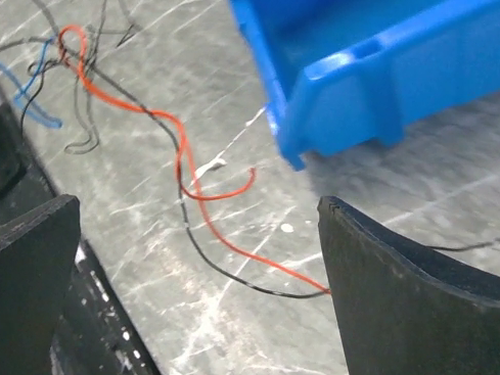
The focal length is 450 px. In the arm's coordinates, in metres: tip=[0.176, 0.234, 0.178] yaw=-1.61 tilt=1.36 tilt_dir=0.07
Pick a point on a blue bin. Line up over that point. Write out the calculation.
Blue bin: at (474, 22)
Where the gripper would land: (322, 283)
Error right in the image ≈ 0.108 m
Error up in the image ≈ 0.098 m
Image right, in the arm's axes = (cos(yaw), sin(yaw)) = (cos(-1.61), sin(-1.61)) = (-0.039, -0.999)
Image up, in the arm's axes = (-sin(yaw), cos(yaw)) = (0.999, -0.039)
Move = error right × image right + error up × image up = 0.108 × (-0.039, -0.999) + 0.098 × (0.999, -0.039) = (0.094, -0.112) m
New position = tip + move = (0.176, 0.234) + (0.094, -0.112) = (0.270, 0.122) m
Distance to move = √(0.094² + (-0.112)²) = 0.146 m
Lined up before the move (within 0.02 m)? 0.146 ≥ 0.02, so no
